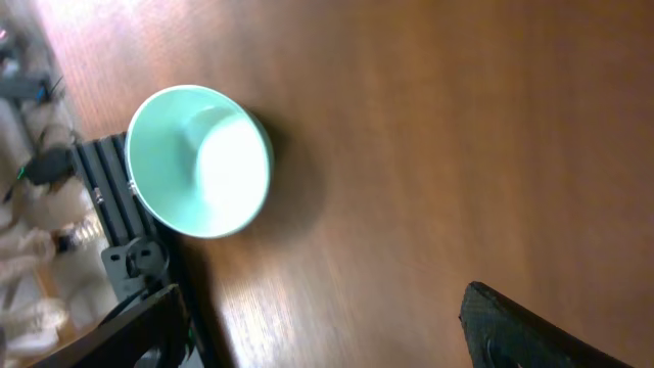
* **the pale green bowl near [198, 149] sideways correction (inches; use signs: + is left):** 4.7
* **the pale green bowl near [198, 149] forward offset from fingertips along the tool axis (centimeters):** 21.8
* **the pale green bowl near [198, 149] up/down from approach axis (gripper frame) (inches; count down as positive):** 1.3
